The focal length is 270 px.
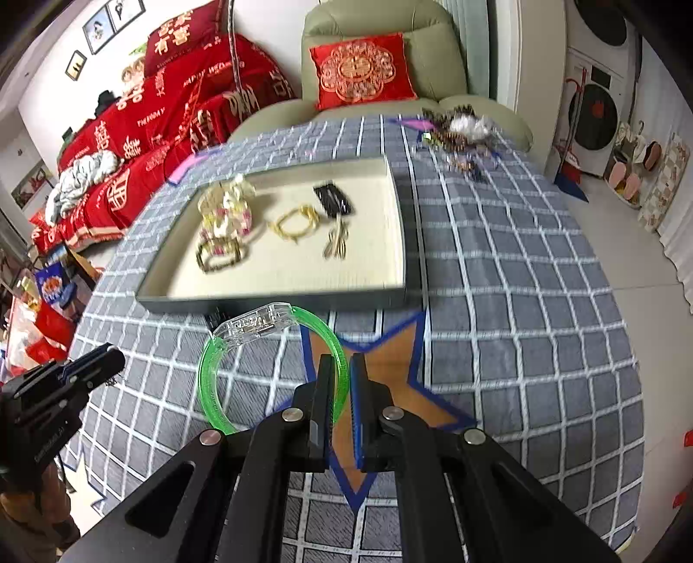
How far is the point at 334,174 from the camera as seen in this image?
1.091 ft

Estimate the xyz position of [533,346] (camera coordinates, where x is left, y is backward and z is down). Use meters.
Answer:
(-0.162, -0.177, 0.042)

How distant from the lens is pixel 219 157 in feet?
1.64

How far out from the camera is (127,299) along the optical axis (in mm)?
294

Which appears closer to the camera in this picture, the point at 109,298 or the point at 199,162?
the point at 109,298

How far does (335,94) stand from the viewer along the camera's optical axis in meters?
0.84

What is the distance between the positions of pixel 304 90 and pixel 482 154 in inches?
43.50

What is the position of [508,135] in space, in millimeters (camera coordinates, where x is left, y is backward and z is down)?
(-342, -385, -325)

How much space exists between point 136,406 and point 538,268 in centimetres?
44.4

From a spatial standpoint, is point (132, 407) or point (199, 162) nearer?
point (132, 407)

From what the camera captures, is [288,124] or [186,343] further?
[288,124]

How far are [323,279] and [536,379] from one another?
209 mm

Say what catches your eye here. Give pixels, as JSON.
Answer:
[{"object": "green bangle", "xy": [269, 355]}]

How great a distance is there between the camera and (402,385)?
0.18 m

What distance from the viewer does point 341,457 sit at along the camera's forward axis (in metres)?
0.16

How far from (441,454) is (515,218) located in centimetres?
30.1

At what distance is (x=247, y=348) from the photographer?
223 millimetres

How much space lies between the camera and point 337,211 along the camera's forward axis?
11.40 inches
